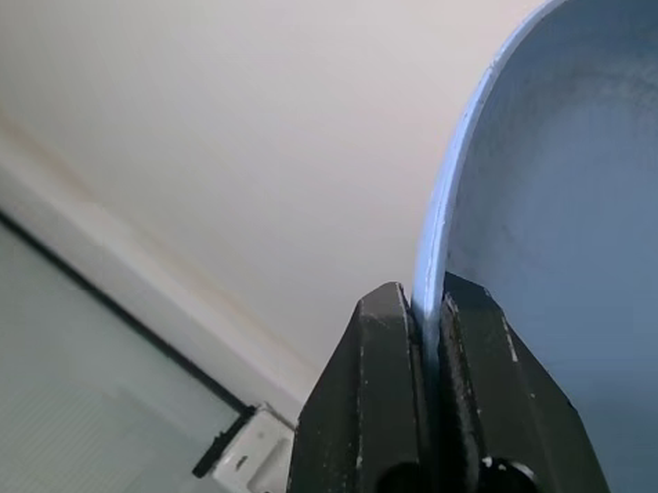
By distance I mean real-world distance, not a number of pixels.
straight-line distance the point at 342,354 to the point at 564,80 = 10 centimetres
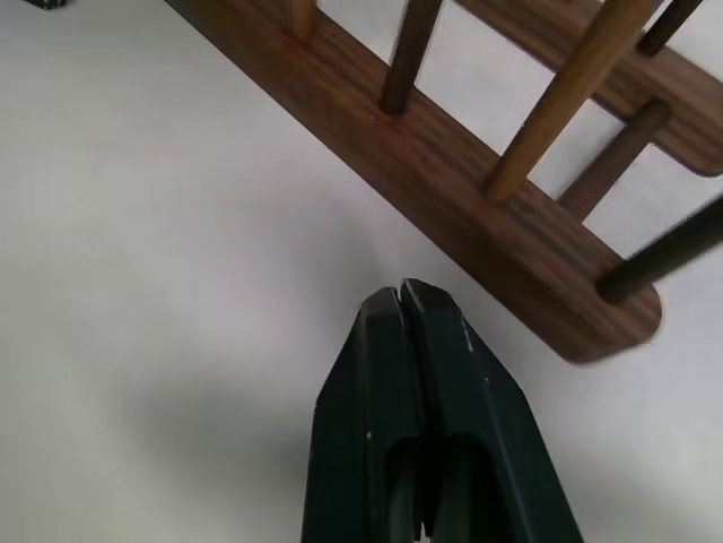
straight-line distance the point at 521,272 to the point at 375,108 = 7 centimetres
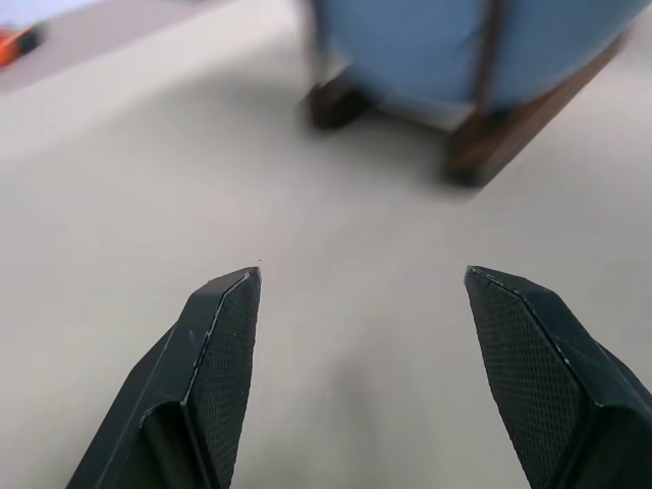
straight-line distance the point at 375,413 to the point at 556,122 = 21 centimetres
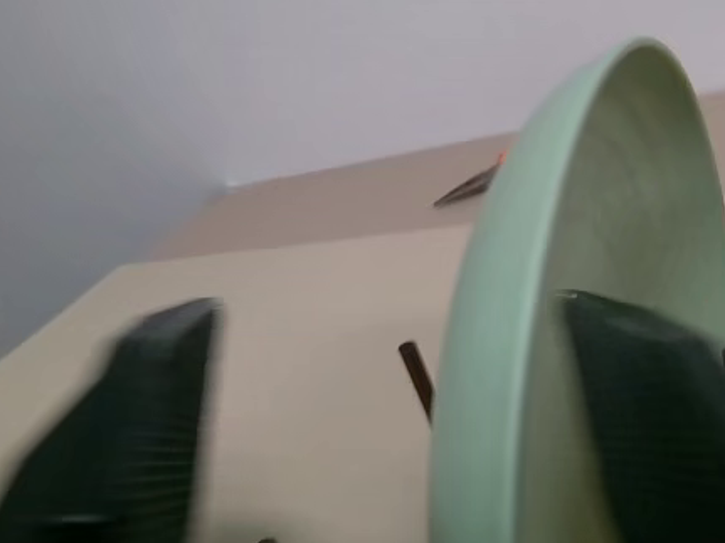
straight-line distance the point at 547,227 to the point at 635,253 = 10 centimetres
